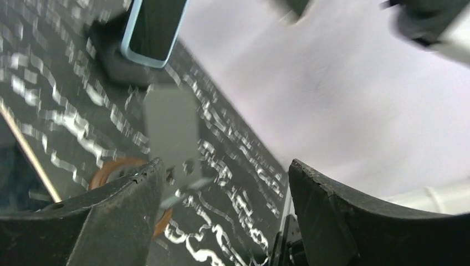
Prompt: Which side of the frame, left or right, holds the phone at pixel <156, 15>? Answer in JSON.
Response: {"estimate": "left"}

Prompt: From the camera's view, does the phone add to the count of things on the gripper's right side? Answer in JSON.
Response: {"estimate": "no"}

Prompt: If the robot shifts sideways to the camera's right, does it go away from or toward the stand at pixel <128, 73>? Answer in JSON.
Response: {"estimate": "away from"}

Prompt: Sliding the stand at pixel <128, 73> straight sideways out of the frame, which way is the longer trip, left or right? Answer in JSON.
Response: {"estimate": "right"}

